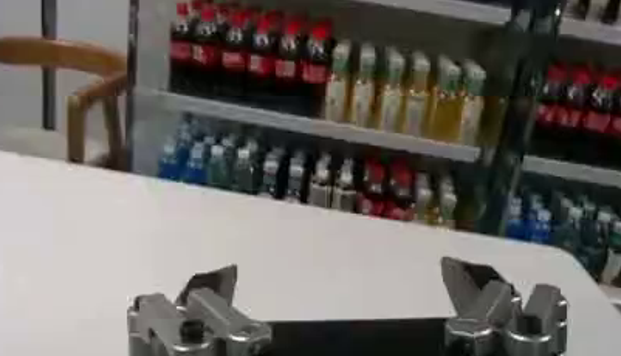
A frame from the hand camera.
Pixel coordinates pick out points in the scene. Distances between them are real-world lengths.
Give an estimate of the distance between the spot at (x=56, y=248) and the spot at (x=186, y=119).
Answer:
approx. 1.18m
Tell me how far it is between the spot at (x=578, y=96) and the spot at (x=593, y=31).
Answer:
approx. 0.17m
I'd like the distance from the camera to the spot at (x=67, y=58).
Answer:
approx. 1.69m
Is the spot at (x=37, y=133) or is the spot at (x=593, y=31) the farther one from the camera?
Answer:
the spot at (x=37, y=133)
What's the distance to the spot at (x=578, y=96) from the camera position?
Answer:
approx. 1.30m
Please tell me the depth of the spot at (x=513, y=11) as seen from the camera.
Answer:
approx. 1.25m
